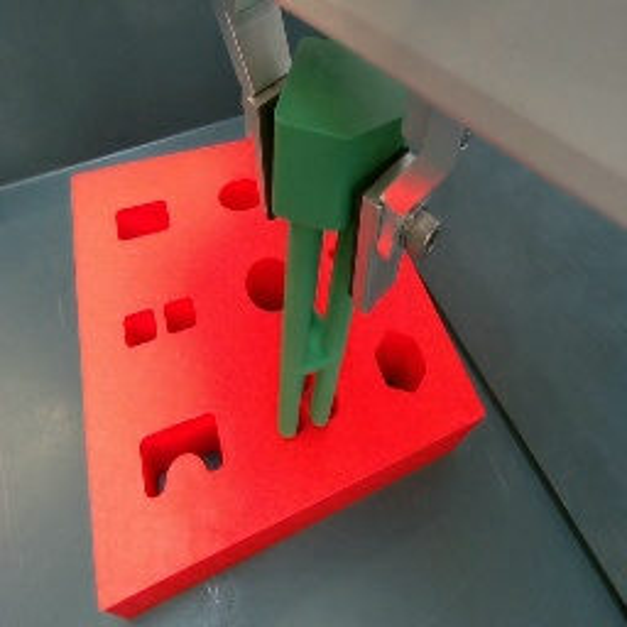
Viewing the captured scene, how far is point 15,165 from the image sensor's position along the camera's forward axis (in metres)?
0.334

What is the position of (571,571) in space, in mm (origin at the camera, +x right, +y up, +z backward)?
(180, -131, -256)

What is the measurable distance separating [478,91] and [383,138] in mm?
50

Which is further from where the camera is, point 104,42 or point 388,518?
point 104,42

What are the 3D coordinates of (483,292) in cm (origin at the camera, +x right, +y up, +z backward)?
(14.5, 1.3, -31.1)

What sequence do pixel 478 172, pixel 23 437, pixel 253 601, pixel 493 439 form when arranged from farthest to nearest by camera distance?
pixel 478 172 → pixel 493 439 → pixel 23 437 → pixel 253 601

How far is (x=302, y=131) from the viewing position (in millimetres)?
106

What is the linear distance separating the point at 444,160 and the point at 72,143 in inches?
14.42

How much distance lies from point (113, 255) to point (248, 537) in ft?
0.547

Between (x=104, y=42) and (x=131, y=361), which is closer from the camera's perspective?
(x=131, y=361)

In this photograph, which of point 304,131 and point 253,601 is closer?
point 304,131

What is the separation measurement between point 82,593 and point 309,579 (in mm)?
132

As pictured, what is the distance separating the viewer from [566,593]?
0.820ft

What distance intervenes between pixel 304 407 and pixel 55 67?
11.79 inches

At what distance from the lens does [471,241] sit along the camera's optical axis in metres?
0.321

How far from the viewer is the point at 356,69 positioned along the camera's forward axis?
0.403 feet

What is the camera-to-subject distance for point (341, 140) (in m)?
0.104

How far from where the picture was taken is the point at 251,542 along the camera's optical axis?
0.208 meters

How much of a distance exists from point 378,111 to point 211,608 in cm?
22.0

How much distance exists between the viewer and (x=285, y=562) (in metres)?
0.238

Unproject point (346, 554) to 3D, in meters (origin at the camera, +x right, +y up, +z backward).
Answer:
(0.026, -0.116, -0.244)

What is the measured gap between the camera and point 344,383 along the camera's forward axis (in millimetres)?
240

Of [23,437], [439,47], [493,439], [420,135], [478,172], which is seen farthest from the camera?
[478,172]
